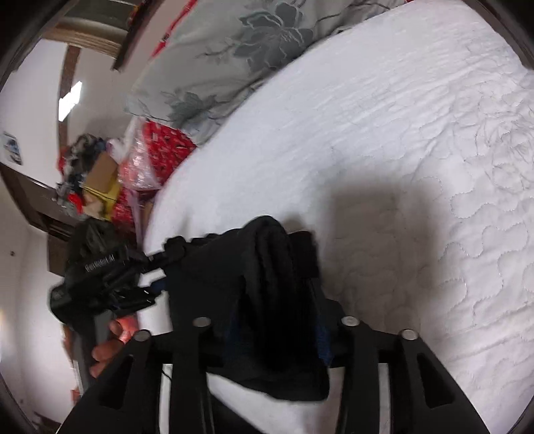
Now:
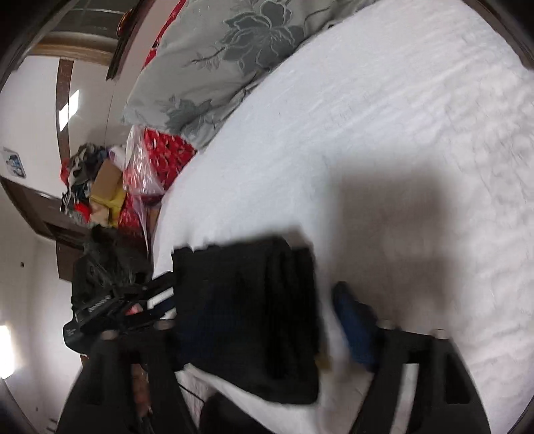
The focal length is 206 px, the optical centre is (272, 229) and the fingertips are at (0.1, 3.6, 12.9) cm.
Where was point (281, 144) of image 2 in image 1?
[287, 137]
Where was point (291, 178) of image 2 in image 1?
[296, 169]
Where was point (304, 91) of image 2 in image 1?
[312, 89]
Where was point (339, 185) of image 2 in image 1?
[344, 175]
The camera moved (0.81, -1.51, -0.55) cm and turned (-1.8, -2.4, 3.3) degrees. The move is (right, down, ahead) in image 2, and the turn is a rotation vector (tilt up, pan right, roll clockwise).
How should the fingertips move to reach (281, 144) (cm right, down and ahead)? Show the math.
Same point in image 1: (287, 137)
Lens distortion: too large to triangulate
Depth ≈ 21.0 cm
Right of the camera ≈ 1.0 cm
Down from the camera ≈ -9.2 cm
From the fingertips = (right, down, depth) - fingertips = (1.0, -9.2, 21.0) - (0.1, 3.6, 12.9) = (0.9, -12.8, 8.1) cm
Between the fingers? no
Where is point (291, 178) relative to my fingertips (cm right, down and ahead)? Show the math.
Same point in image 1: (296, 169)
Lens distortion: small
With the camera's turn undone = (296, 169) rotated by (1.8, 2.4, -3.3) degrees = (301, 160)
Shift in y = 160 - 178 = -18 px
Pixels from centre = 160 - 229 = -69 px
Depth = (focal length * move down - pixels from centre * move ahead) / shift = (206 * (-1.51) - (-69) * (-0.55)) / (-18) = (-311.06 - 37.95) / (-18) = -349.01 / (-18) = 19.4 cm
Right of the camera = (x - centre x) * depth / focal length = (291 - 272) * 19.4 / 206 = 1.8 cm
Down from the camera = (y - centre y) * depth / focal length = (178 - 229) * 19.4 / 206 = -4.8 cm
From the fingertips = (right, down, depth) - fingertips = (1.8, -4.8, 19.4) - (0.1, 3.6, 12.9) = (1.7, -8.4, 6.5) cm
Between the fingers? no
